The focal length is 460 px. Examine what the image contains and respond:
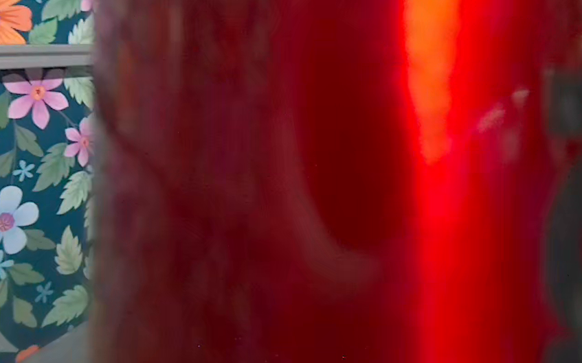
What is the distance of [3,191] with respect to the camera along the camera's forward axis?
0.698 metres

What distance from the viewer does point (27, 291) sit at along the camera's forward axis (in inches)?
29.86

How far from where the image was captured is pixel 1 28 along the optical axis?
2.076 feet

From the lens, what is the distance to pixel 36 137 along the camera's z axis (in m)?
0.717
